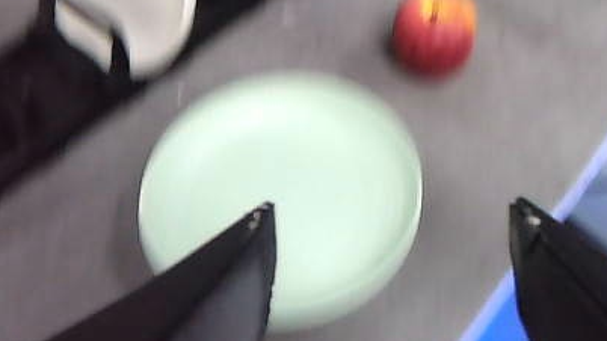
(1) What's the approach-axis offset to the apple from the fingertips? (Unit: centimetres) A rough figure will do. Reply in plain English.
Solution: Close to 43 cm.
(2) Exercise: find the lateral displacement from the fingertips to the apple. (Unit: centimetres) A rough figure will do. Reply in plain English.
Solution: Probably 3 cm right.
